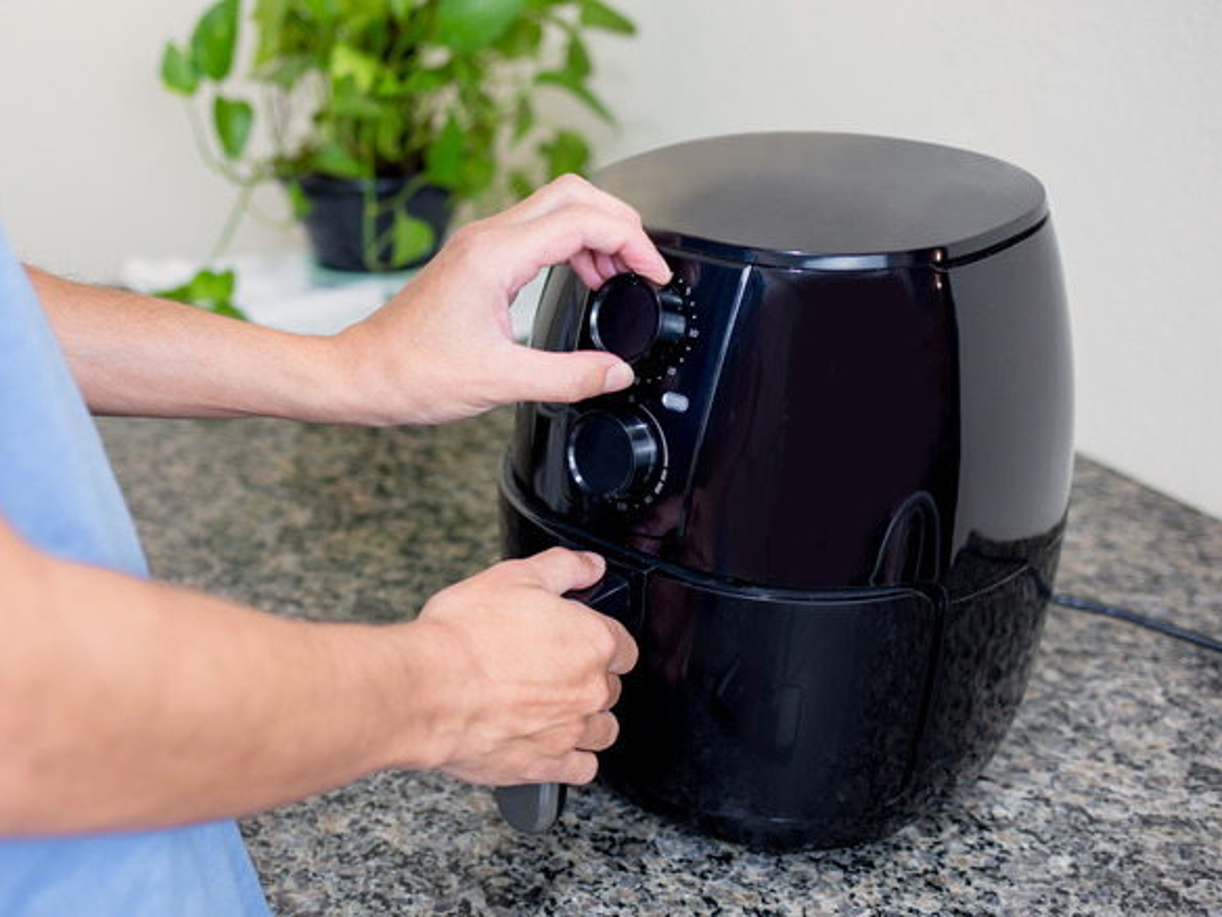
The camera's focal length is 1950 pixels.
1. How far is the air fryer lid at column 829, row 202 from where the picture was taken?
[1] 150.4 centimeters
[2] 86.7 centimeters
[2]
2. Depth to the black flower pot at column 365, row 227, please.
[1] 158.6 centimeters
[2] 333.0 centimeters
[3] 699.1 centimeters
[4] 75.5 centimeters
[1]
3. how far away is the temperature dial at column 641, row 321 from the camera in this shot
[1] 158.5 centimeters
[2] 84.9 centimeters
[2]
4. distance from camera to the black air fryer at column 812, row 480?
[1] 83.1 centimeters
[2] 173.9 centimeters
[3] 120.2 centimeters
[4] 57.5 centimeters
[1]
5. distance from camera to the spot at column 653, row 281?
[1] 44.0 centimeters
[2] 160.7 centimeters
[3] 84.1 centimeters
[3]
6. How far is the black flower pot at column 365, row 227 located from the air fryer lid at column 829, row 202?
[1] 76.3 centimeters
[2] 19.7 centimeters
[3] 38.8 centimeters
[1]
